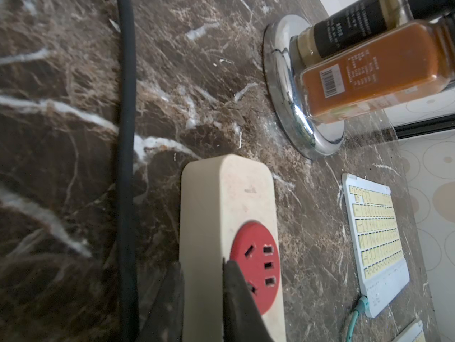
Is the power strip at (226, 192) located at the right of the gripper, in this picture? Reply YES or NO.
YES
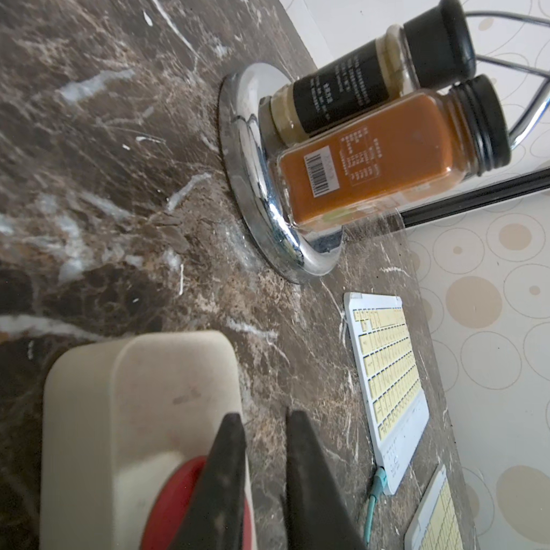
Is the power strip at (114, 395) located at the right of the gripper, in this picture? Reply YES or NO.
NO
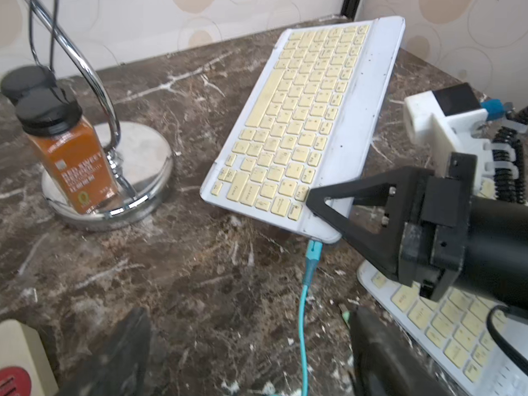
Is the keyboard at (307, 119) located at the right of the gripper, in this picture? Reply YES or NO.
YES
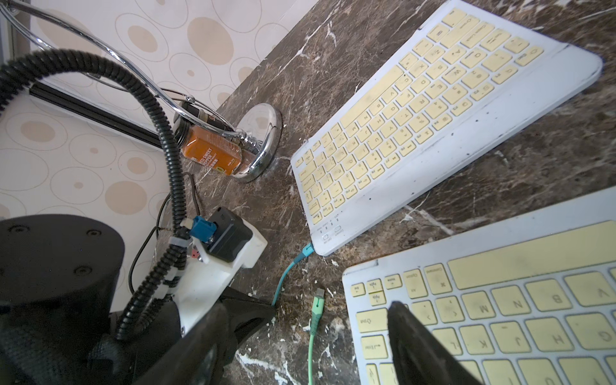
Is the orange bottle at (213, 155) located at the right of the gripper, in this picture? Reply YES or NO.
NO
